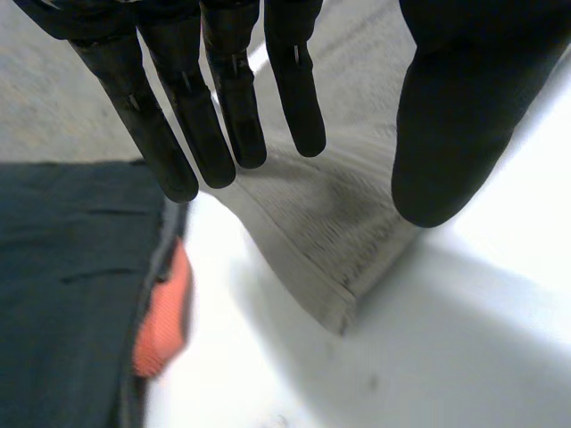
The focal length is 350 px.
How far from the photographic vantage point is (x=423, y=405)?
14.5cm

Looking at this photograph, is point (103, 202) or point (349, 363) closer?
point (349, 363)

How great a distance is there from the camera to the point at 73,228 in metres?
0.262

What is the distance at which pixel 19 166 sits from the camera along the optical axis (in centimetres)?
31.5

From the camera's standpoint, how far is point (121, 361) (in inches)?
7.77

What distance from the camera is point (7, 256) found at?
0.239 meters

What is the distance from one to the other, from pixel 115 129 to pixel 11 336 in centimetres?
45.8

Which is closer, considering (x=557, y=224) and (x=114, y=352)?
(x=557, y=224)

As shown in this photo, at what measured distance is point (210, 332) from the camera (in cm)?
20.9

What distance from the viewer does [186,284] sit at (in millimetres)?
237

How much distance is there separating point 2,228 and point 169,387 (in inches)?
6.80

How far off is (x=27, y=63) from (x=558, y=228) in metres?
0.658

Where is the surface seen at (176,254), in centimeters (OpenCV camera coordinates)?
(-8.7, 3.0, 27.6)

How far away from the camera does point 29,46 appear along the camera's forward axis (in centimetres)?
50.8

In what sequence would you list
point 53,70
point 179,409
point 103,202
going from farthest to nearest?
point 53,70
point 103,202
point 179,409

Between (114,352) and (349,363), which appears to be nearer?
(349,363)

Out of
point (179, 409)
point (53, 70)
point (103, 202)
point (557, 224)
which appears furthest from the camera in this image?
point (53, 70)

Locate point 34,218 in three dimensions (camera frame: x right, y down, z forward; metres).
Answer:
(-0.190, 0.001, 0.262)

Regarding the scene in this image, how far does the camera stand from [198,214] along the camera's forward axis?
30.9 centimetres

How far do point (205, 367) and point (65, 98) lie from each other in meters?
0.535

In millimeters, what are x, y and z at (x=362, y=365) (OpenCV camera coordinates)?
(36, 70, 164)

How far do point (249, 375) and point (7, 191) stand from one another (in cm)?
24.5

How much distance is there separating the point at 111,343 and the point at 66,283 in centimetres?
6.0
